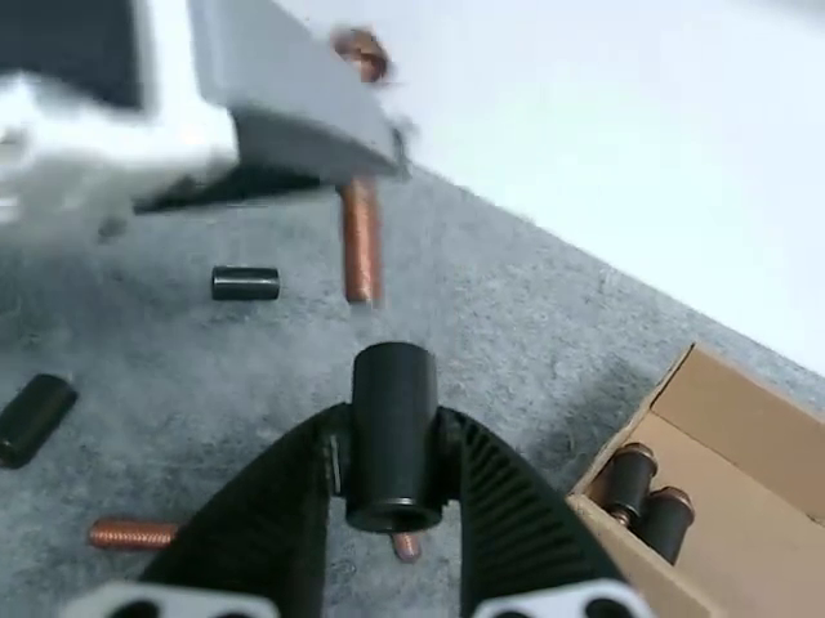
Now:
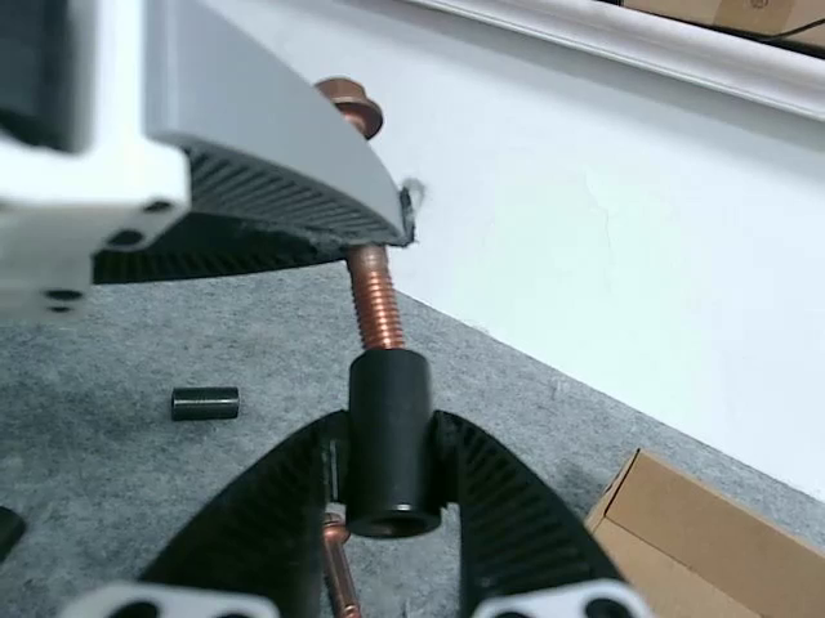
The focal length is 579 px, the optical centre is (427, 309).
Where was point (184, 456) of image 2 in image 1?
[228, 337]
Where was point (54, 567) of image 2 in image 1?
[106, 435]
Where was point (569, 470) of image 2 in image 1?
[615, 364]
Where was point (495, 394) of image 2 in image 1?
[541, 286]
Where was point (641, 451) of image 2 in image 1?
[695, 346]
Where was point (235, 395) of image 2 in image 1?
[275, 277]
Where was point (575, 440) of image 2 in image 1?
[623, 335]
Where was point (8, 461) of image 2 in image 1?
[57, 333]
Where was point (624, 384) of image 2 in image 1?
[678, 279]
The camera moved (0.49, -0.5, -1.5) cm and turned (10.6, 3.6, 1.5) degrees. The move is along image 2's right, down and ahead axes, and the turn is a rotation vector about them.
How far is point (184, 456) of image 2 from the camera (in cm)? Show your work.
Match in image 1: (228, 337)
Lens distortion: small
With the camera's turn undone = (228, 337) rotated by (-10.6, -3.6, -1.5) degrees = (182, 455)
Parallax in x = 182 - 184 = -2 px, too small to triangulate
Depth by eye ≈ 29.0 cm
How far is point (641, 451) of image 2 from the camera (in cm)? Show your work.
Match in image 1: (695, 346)
Lens distortion: small
With the camera's turn undone = (695, 346) rotated by (-10.6, -3.6, -1.5) degrees = (661, 447)
Parallax in x = 661 - 641 = 20 px
Pixels from centre = 661 - 427 = 234 px
Depth = (focal length × move right - pixels from centre × move ahead) / parallax = (579 × 0.49 - 234 × (-1.5)) / 20 = (283.71 - (-351)) / 20 = 634.71 / 20 = 31.7 cm
